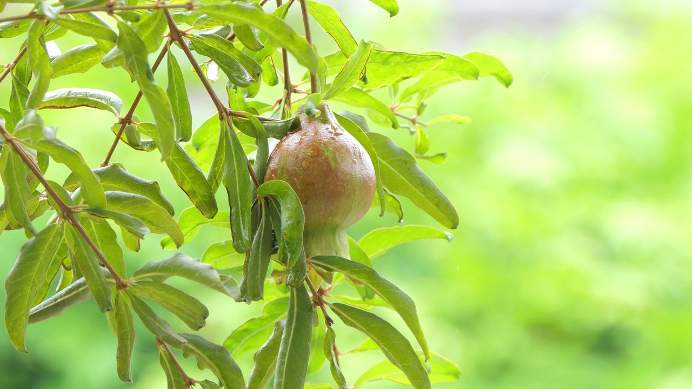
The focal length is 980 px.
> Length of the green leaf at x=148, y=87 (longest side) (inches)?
Roughly 2.3 inches.
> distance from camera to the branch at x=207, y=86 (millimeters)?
Roughly 465 millimeters.
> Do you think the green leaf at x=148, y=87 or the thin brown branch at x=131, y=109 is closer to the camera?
The green leaf.
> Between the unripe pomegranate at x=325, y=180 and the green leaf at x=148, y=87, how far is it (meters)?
Roughly 0.099 meters.
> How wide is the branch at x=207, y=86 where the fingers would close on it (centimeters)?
Roughly 0.3 centimeters.
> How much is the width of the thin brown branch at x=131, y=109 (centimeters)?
Roughly 0.2 centimeters.
